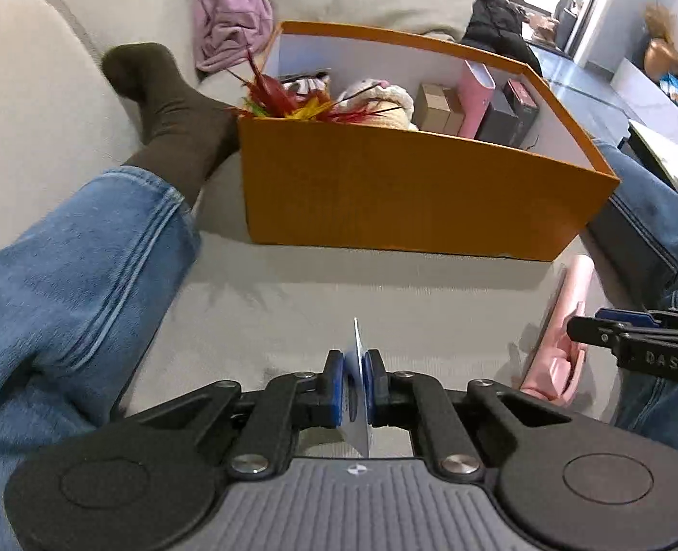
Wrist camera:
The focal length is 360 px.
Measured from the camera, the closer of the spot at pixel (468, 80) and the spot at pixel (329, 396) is the spot at pixel (329, 396).
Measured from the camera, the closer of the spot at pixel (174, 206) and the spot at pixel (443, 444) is the spot at pixel (443, 444).
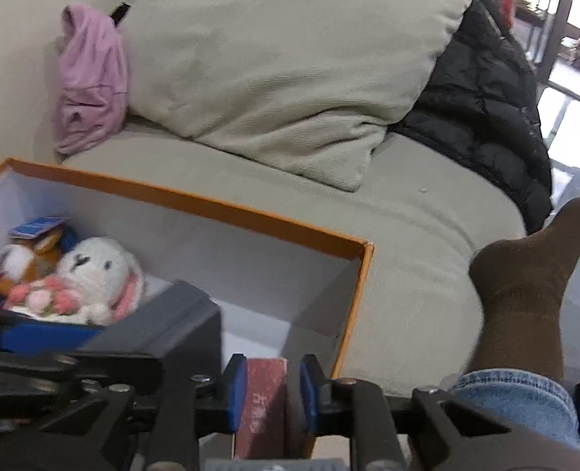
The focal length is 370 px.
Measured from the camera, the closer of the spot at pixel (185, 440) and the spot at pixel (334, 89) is the spot at pixel (185, 440).
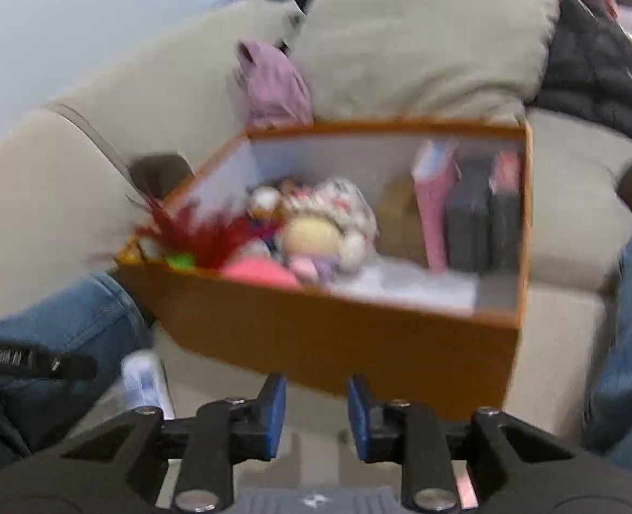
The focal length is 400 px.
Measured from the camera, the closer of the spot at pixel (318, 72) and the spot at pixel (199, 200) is the spot at pixel (199, 200).
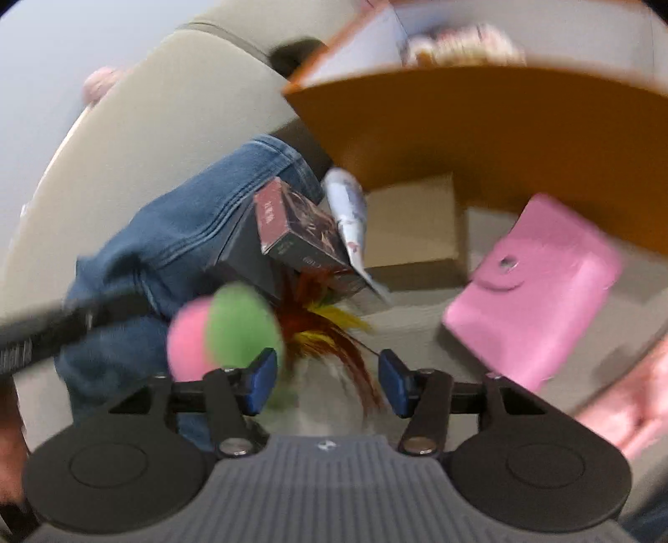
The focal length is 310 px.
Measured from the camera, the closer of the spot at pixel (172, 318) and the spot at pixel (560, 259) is the spot at pixel (560, 259).
